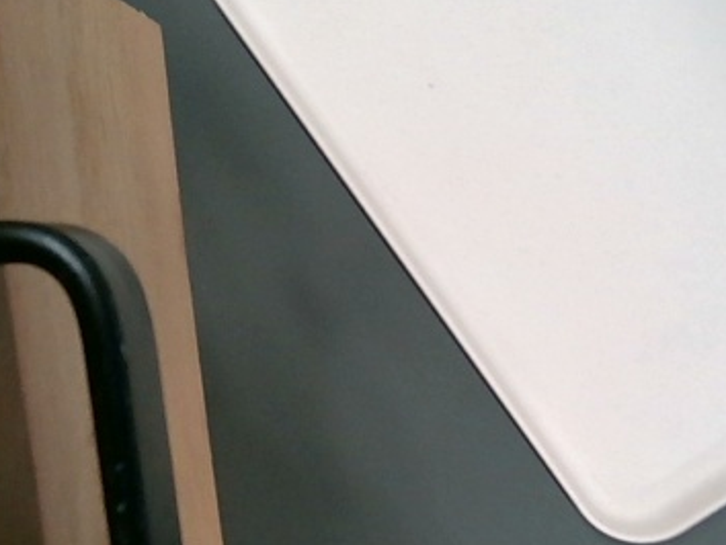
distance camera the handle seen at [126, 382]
0.127 meters
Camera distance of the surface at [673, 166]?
0.364 meters
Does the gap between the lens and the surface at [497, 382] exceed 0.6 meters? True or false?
False
